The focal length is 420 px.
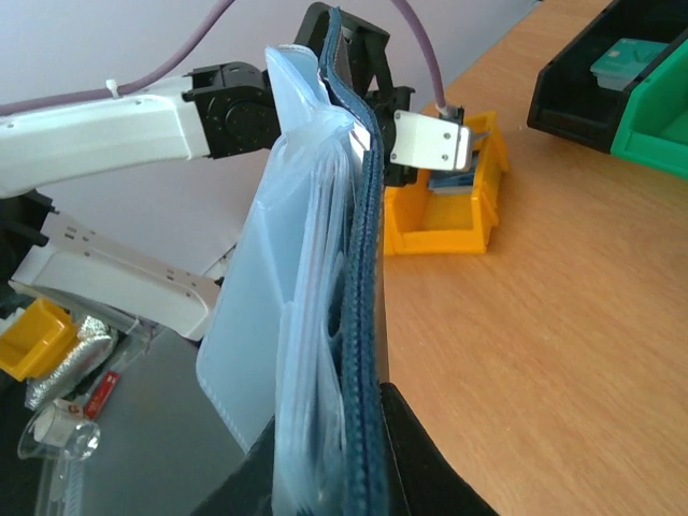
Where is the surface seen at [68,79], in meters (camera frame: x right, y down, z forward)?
(-0.381, -0.246, 0.584)

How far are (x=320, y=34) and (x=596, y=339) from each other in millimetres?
364

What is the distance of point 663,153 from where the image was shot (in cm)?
41.3

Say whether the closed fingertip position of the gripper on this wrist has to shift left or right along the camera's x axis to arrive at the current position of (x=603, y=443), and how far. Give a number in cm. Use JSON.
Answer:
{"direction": "right", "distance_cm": 21.8}

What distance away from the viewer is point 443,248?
0.528 metres

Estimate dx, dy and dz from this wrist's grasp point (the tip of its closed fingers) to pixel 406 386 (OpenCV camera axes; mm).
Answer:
(73, 114, 379)

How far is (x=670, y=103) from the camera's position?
1.455 ft

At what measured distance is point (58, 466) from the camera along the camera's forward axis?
770 mm

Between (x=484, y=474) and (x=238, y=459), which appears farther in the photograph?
(x=238, y=459)

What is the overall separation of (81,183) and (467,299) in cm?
60.8

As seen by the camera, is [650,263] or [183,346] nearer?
[650,263]

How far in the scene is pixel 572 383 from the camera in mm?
384

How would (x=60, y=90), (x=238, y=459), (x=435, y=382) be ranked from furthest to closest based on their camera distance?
(x=60, y=90)
(x=238, y=459)
(x=435, y=382)

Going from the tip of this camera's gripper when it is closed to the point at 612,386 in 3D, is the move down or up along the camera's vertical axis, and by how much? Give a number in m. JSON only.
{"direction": "down", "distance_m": 0.081}

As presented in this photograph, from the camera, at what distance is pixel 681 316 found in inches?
14.40

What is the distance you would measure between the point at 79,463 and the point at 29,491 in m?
0.138

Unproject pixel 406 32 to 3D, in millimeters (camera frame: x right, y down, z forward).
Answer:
(115, -389, 736)

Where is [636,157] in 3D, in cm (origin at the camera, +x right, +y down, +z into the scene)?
(30.8, -10.1, 43.4)

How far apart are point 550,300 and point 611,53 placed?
1.114ft

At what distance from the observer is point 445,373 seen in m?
0.458

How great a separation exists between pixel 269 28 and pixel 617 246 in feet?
1.851

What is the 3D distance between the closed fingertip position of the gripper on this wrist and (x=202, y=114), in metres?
0.303

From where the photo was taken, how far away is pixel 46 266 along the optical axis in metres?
0.384

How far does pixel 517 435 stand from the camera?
1.267ft

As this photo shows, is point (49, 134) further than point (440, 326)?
No

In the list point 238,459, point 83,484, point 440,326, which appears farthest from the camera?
point 83,484
